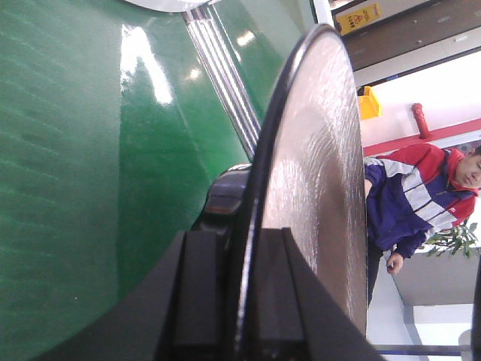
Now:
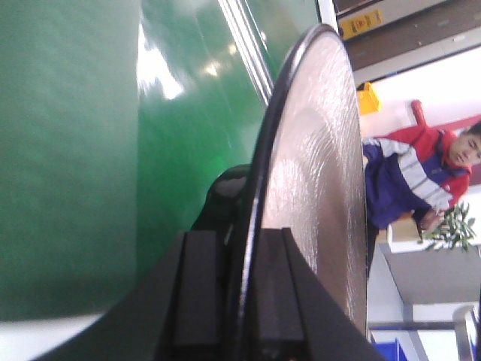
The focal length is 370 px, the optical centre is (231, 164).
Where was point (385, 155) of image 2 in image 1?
[388, 175]
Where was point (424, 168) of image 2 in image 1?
[428, 190]
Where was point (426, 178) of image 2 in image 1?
[430, 200]
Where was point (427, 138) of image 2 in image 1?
[432, 158]
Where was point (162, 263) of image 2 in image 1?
on the gripper
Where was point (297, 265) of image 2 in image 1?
on the gripper
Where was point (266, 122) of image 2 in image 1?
on the gripper
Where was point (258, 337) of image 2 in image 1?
on the gripper
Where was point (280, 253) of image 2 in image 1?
on the gripper
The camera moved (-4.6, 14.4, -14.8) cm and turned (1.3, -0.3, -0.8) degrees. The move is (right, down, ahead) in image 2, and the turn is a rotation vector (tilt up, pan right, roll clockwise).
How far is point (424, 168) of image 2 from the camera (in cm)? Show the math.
In image 1: (428, 190)
Lens distortion: small
Without the rotation = (428, 190) rotated by (-1.3, 0.3, 0.8) degrees = (430, 201)
Disparity in y = 201 - 168 = 33 px
Pixels from centre = 201 - 164 = 37 px
Depth = (focal length · move down - pixels from centre · move ahead) / disparity = (370 · 14.4 - 37 · (-14.8)) / 33 = (5328 - (-547.6)) / 33 = 5875.6 / 33 = 178.0 cm
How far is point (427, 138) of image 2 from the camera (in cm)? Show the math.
In image 1: (432, 158)
Lens distortion: small
Without the rotation = (432, 158) rotated by (-1.3, 0.3, 0.8) degrees = (435, 169)
Disparity in y = 169 - 138 = 31 px
Pixels from centre = 169 - 164 = 5 px
Depth = (focal length · move down - pixels from centre · move ahead) / disparity = (370 · 14.4 - 5 · (-14.8)) / 31 = (5328 - (-74)) / 31 = 5402 / 31 = 174.3 cm
